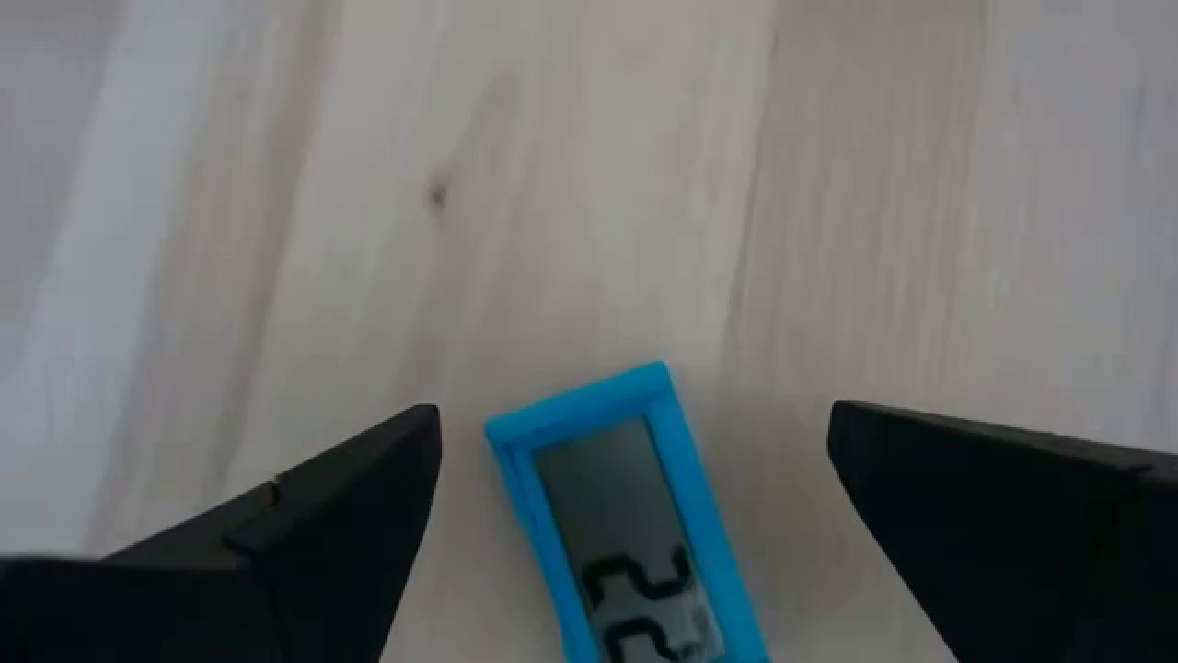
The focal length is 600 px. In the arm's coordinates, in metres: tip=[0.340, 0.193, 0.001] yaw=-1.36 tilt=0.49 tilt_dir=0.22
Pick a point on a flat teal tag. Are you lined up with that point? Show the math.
Flat teal tag: at (626, 525)
Where the gripper would land: (645, 431)
Offset right in the image: about -0.004 m
Offset up in the image: about -0.017 m
Image right, in the arm's axes = (cos(yaw), sin(yaw)) = (cos(-1.36), sin(-1.36)) = (0.209, -0.978)
Image up, in the arm's axes = (-sin(yaw), cos(yaw)) = (0.978, 0.209)
Move = offset right * image right + offset up * image up = -0.004 * (0.209, -0.978) + (-0.017) * (0.978, 0.209) = (-0.017, 0.000) m
New position = tip + move = (0.340, 0.193) + (-0.017, 0.000) = (0.323, 0.193) m
Distance to move = sqrt((-0.017)^2 + 0.000^2) = 0.017 m
Lined up (within 0.02 m)? 0.017 < 0.02, so yes
